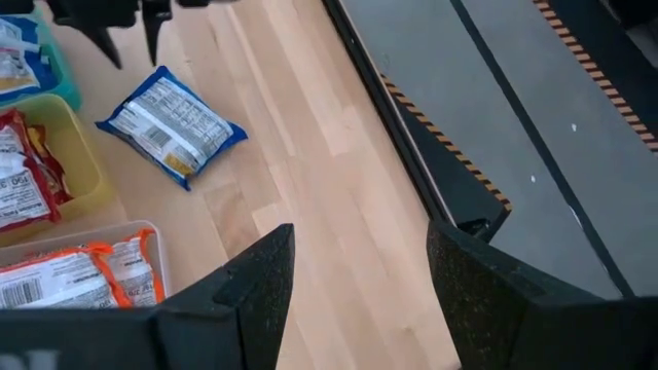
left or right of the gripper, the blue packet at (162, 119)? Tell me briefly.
Left, judging by the image.
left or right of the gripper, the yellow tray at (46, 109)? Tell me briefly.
Left, judging by the image.
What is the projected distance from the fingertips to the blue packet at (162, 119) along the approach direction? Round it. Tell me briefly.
Approximately 0.32 meters.
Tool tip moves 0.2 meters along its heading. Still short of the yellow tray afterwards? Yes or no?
Yes
